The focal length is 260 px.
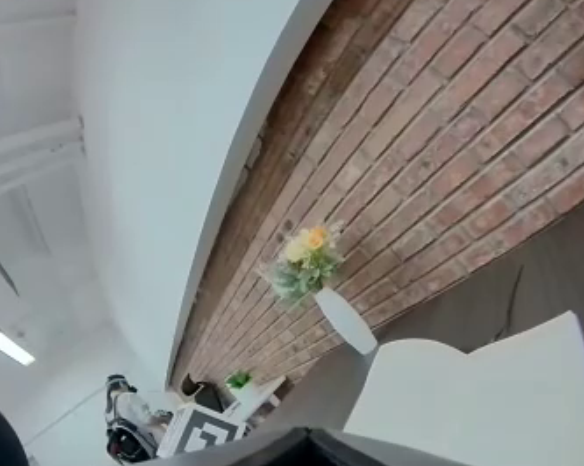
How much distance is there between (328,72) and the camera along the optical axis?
640 mm

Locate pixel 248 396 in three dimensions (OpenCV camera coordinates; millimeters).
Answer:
(-249, 852, 1216)

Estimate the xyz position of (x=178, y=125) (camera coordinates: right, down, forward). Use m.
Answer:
(-0.374, -0.369, 0.868)

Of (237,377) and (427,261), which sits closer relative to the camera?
(427,261)

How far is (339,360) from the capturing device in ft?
2.470

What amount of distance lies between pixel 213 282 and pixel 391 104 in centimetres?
114.7

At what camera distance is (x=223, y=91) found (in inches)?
27.34

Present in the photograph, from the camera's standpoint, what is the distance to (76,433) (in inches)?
106.26

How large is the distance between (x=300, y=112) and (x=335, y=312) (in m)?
0.543

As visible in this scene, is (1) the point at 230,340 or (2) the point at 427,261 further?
(1) the point at 230,340

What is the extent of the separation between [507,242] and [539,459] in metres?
0.490

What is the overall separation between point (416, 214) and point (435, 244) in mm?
86

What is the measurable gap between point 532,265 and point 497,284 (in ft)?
0.243

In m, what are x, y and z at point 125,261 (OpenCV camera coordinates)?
(-1.261, 0.165, 1.856)

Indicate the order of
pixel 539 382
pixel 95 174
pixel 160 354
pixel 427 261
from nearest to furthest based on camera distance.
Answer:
pixel 539 382 < pixel 427 261 < pixel 95 174 < pixel 160 354

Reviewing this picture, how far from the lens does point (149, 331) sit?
2.236m

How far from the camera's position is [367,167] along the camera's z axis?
2.153ft

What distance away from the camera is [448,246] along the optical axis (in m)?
0.572

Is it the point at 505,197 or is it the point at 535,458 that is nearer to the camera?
the point at 535,458

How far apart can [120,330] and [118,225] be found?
3.121m

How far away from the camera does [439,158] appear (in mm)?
540

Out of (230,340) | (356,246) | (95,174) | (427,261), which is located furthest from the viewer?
(95,174)

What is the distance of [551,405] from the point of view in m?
0.134
